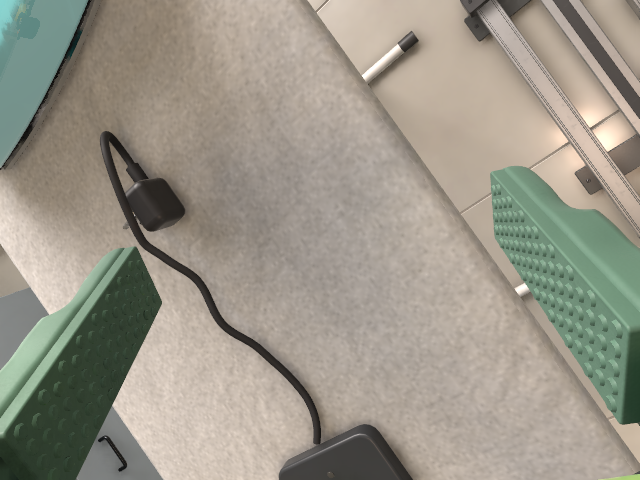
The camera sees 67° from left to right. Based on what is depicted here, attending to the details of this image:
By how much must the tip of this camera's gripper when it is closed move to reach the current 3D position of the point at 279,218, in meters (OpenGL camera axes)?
(-0.028, 0.017, -0.216)

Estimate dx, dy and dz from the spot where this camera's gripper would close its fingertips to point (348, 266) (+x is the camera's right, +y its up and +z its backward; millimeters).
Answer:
(22, -18, -205)

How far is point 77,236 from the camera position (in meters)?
0.439

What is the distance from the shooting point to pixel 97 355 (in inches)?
4.61

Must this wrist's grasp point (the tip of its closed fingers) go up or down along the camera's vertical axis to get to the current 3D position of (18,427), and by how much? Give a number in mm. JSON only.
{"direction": "down", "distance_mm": 33}

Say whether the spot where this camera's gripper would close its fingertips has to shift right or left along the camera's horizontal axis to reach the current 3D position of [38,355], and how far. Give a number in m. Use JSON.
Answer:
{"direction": "left", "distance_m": 0.059}

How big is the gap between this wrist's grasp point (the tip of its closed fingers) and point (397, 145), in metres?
0.193

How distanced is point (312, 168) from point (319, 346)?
0.136 metres

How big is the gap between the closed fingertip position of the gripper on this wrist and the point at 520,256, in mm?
57

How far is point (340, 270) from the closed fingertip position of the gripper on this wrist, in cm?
20.9

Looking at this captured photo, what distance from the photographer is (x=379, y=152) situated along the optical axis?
32.4 cm

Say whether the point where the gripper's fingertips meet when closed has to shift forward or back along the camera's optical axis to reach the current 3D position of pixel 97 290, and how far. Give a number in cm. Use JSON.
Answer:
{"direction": "back", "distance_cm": 2.0}

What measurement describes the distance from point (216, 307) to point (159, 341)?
0.100 metres

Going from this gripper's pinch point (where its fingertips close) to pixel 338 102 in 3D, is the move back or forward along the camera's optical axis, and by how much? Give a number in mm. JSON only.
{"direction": "forward", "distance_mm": 180}

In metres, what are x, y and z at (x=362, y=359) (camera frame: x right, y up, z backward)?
(0.032, -0.089, -0.364)

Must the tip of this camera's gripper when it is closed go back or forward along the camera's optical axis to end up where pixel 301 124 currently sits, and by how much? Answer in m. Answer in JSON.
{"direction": "forward", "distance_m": 0.193}

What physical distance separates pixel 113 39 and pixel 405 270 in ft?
0.932

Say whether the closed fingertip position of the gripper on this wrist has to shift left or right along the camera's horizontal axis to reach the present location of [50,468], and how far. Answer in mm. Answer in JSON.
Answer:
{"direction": "left", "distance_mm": 51}

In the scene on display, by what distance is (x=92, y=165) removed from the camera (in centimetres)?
41.4

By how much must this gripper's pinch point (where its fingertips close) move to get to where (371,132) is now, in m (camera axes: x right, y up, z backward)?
(0.036, 0.072, -0.177)
